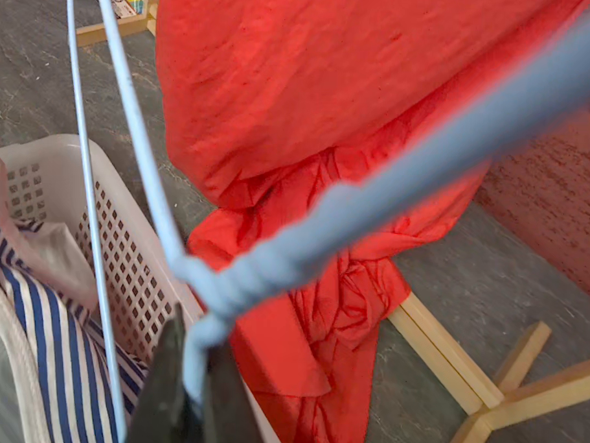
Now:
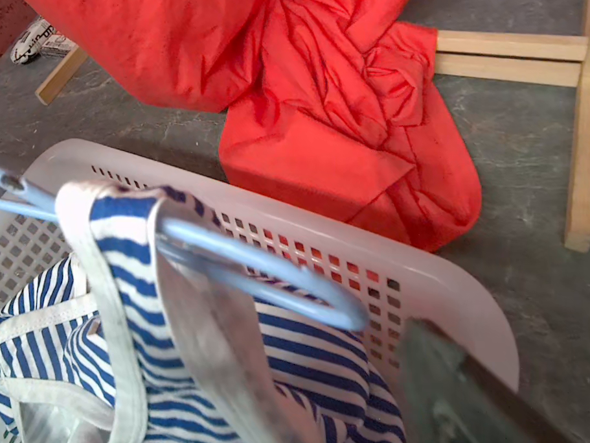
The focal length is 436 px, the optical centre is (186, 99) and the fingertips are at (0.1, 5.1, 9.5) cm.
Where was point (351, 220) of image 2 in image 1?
[258, 393]
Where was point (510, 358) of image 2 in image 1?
out of view
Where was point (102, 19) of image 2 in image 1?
[202, 103]
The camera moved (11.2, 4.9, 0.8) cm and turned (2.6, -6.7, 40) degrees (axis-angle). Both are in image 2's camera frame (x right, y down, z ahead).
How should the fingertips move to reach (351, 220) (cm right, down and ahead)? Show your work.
Match in image 1: (258, 393)
Lens distortion: small, but non-square pixels can throw off triangulation
Estimated depth ≈ 32.1 cm
Right of the camera ≈ 12.2 cm
Down from the camera ≈ 8.3 cm
Offset = (right, down, depth) − fingertips = (12.2, 8.3, 32.1) − (0.1, 5.1, 9.5) = (12.1, 3.2, 22.6) cm
Between the fingers? no
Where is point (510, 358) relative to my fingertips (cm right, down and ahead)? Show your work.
Match in image 1: out of view, so can't triangulate
Estimated depth ≈ 17.8 cm
Right of the camera ≈ 13.2 cm
Down from the camera ≈ 9.9 cm
Offset = (right, down, depth) − fingertips = (13.2, 9.9, 17.8) − (0.1, 5.1, 9.5) = (13.1, 4.8, 8.3) cm
Between the fingers? no
